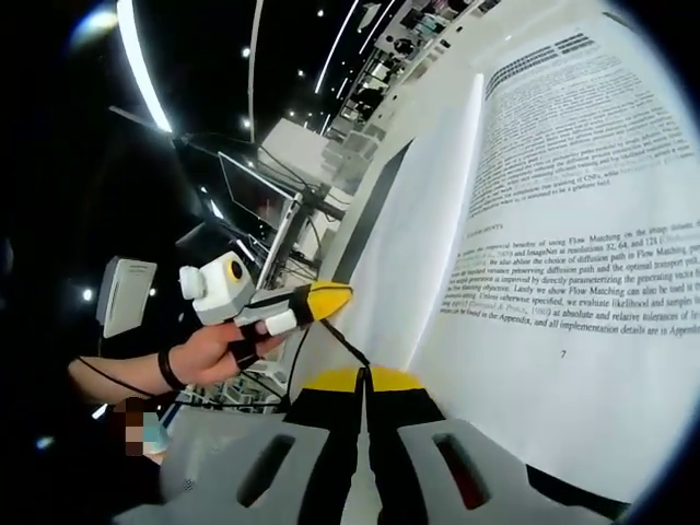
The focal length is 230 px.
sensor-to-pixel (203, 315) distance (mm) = 210
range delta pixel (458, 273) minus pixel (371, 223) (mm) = -213
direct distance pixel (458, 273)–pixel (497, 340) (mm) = 42
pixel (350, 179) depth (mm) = 3949
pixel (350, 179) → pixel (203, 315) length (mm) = 4078
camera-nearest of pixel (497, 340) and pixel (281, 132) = pixel (497, 340)
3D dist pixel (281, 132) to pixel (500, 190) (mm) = 5101
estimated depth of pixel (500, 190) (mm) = 93
